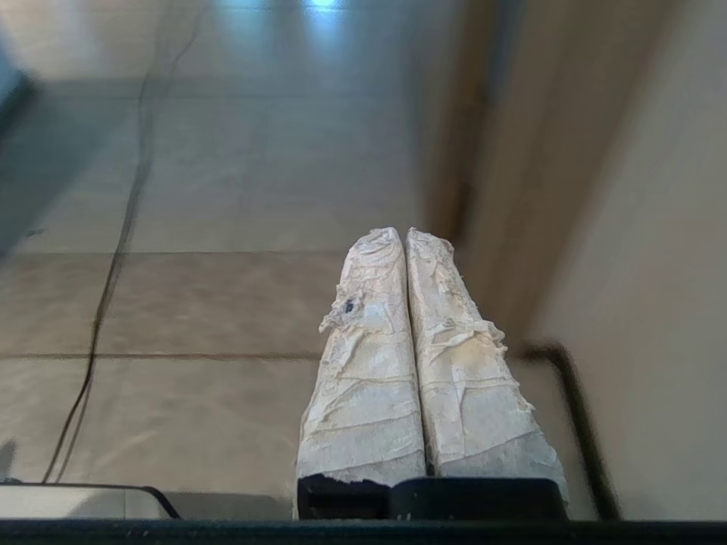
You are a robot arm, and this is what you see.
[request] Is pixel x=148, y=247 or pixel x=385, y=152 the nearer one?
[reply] pixel x=148, y=247
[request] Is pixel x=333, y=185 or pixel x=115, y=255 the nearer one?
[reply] pixel x=115, y=255
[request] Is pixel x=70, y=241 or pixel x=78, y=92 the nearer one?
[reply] pixel x=70, y=241
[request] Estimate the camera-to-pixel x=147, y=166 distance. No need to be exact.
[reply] 4ft
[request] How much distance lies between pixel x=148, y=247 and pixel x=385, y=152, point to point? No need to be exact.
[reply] 2ft
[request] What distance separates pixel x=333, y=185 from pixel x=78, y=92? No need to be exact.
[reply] 3ft
